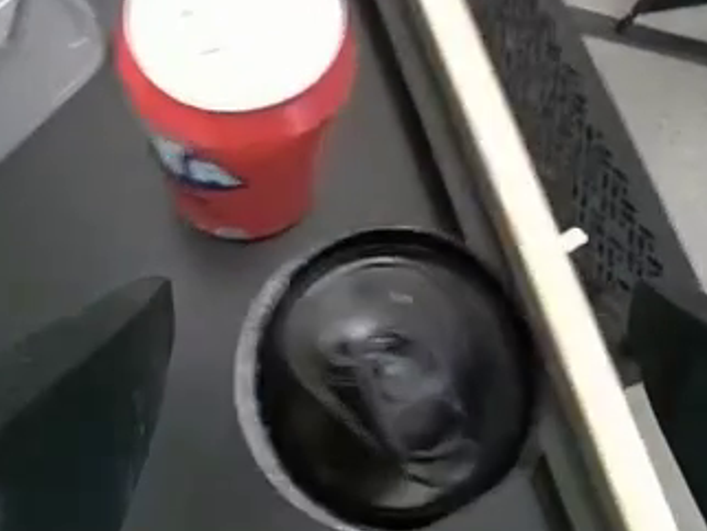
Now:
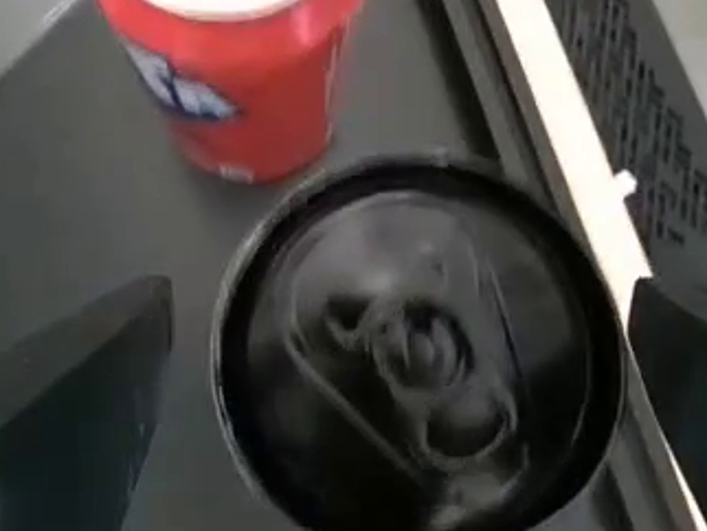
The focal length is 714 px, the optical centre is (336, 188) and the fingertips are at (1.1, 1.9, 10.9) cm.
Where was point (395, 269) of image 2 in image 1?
[376, 310]
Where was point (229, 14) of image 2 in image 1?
[238, 108]
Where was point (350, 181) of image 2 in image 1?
[342, 246]
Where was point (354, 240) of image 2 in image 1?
[346, 288]
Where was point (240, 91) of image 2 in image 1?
[242, 168]
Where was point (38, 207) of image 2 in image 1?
[51, 263]
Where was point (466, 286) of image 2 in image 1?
[433, 325]
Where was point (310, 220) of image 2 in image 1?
[313, 274]
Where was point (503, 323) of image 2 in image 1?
[458, 351]
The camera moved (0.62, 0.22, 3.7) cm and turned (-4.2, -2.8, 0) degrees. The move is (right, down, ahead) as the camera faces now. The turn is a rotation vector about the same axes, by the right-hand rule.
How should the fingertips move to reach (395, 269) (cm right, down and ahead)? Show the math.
In image 1: (376, 310)
Lens distortion: small
With the camera's turn undone = (376, 310) rotated by (4.2, 2.8, 0) degrees = (411, 257)
Disparity in x = 411 - 395 = 16 px
Pixels from centre = 411 - 336 = 75 px
Depth = (focal length * move right - pixels from centre * move ahead) / disparity = (714 * 0.62 - 75 * 3.7) / 16 = (442.68 - 277.5) / 16 = 165.18 / 16 = 10.3 cm
Right of the camera = (x - centre x) * depth / focal length = (395 - 336) * 10.3 / 714 = 0.9 cm
Down from the camera = (y - centre y) * depth / focal length = (269 - 188) * 10.3 / 714 = 1.2 cm
Offset = (right, down, depth) - fingertips = (0.9, 1.2, 10.3) - (1.1, 1.9, 10.9) = (-0.2, -0.7, -0.6) cm
Between the fingers? yes
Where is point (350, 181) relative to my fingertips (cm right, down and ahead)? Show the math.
In image 1: (342, 246)
Lens distortion: small
With the camera's turn undone = (342, 246) rotated by (4.2, 2.8, 0) degrees = (377, 194)
Disparity in x = 377 - 350 = 27 px
Pixels from centre = 377 - 336 = 41 px
Depth = (focal length * move right - pixels from centre * move ahead) / disparity = (714 * 0.62 - 41 * 3.7) / 27 = (442.68 - 151.7) / 27 = 290.98 / 27 = 10.8 cm
Right of the camera = (x - centre x) * depth / focal length = (350 - 336) * 10.8 / 714 = 0.2 cm
Down from the camera = (y - centre y) * depth / focal length = (181 - 188) * 10.8 / 714 = -0.1 cm
Offset = (right, down, depth) - fingertips = (0.2, -0.1, 10.8) - (1.1, 1.9, 10.9) = (-0.9, -2.0, -0.1) cm
Between the fingers? no
